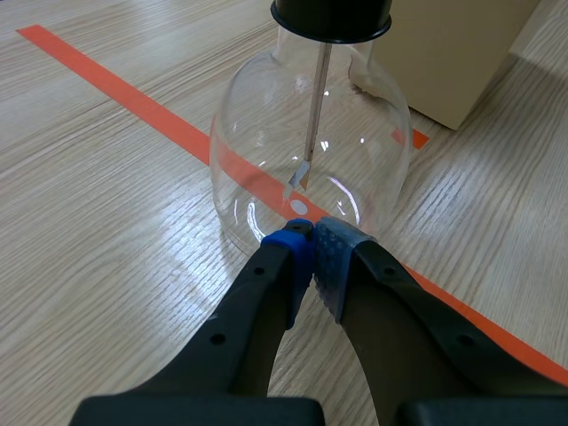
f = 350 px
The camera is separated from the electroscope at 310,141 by 13.2 centimeters.
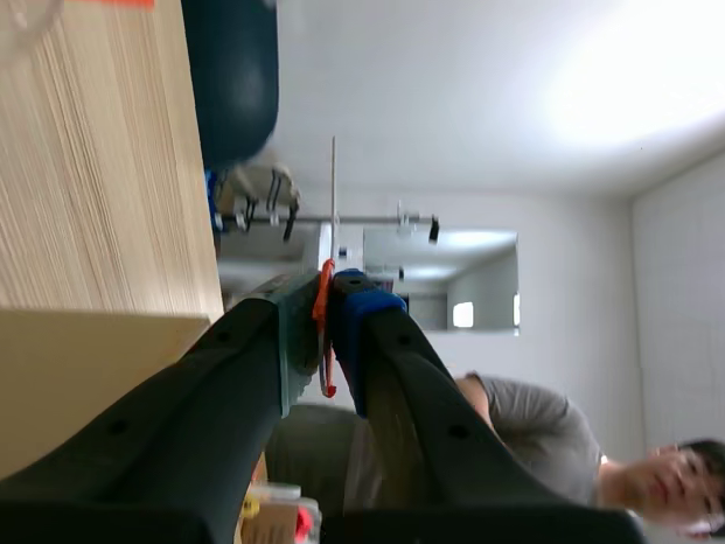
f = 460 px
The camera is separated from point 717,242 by 190.2 centimeters.
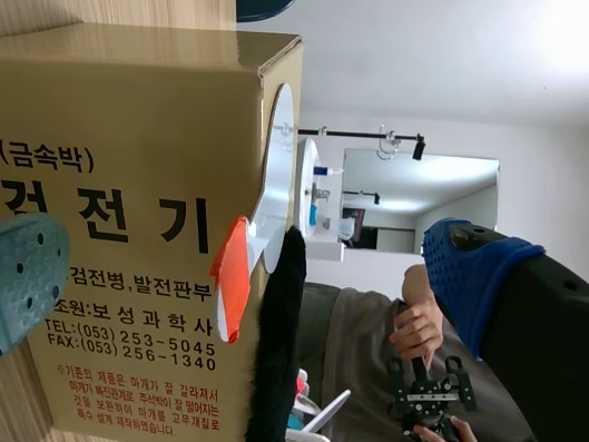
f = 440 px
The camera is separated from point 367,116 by 252.6 centimeters.
